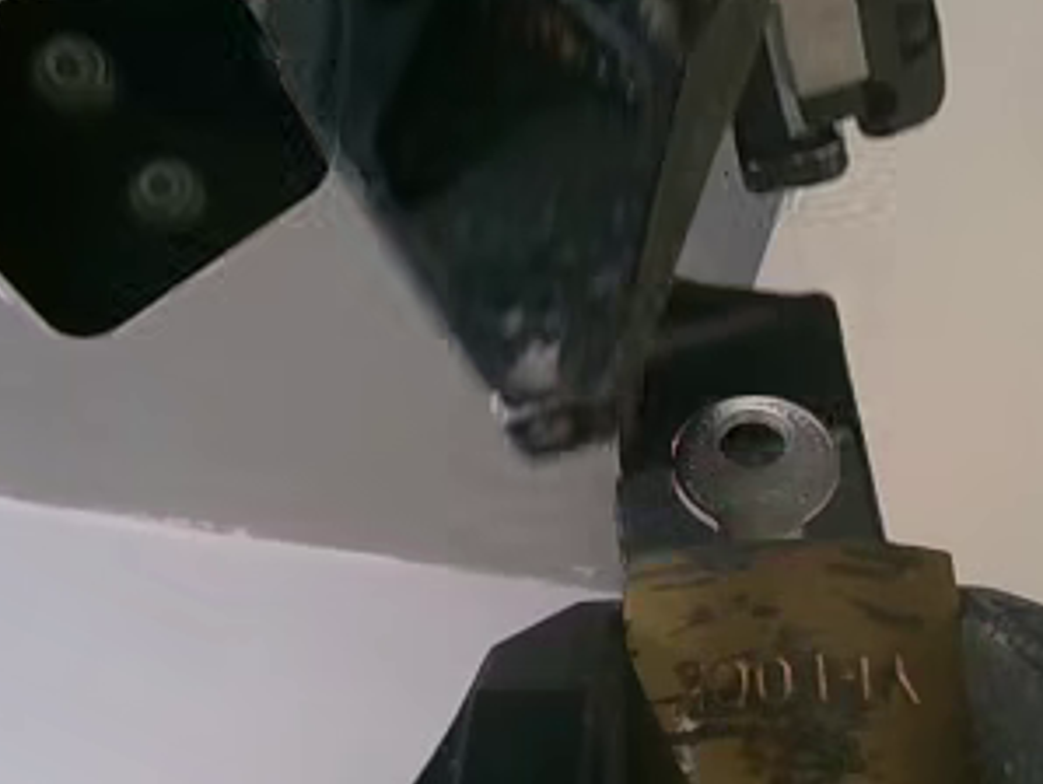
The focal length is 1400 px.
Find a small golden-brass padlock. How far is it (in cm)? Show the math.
Pixel: (799, 663)
Opposite edges: (659, 726), (967, 717)
Size in the image = sqrt((967 - 659)^2 + (726 - 717)^2) = 308 px
Real size ≈ 2.0 cm
Depth = focal length * real size / size in the image = 1400 * 2.0 / 308 = 9.1 cm
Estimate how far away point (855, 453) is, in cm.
12.0
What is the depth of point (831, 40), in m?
0.12
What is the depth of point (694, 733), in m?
0.09
